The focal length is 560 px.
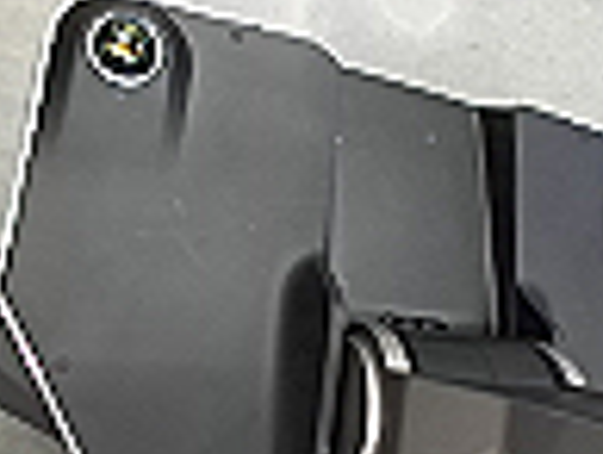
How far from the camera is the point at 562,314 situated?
20.78 inches

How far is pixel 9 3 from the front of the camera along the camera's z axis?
693 millimetres

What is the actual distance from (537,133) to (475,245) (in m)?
0.136

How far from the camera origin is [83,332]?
1.284 ft

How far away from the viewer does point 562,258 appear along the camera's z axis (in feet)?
1.779

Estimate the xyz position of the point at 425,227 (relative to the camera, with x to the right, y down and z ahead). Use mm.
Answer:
(120, 0, 534)

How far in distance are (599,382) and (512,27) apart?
0.629 metres

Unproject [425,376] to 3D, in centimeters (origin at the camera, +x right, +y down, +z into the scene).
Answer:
(7.8, 9.4, 34.6)

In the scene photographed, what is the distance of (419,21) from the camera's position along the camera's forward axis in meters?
0.874

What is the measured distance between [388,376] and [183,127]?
240 mm

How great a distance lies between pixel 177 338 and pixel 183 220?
0.087m

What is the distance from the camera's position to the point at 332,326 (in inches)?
15.86

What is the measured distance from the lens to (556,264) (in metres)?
0.538

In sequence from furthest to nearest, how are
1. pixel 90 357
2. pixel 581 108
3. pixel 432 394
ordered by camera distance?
pixel 581 108, pixel 90 357, pixel 432 394

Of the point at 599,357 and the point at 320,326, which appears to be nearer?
the point at 320,326

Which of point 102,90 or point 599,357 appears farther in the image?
point 599,357

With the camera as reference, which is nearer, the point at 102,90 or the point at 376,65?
the point at 102,90

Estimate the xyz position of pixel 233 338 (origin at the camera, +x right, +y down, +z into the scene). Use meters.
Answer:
(-0.049, 0.082, 0.415)

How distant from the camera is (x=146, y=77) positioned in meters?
0.432

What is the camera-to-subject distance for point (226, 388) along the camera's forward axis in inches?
15.94

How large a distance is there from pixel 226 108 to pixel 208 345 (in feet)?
0.607

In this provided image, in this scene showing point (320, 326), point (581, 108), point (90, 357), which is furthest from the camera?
point (581, 108)

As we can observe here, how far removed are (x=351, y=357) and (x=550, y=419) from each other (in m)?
0.157
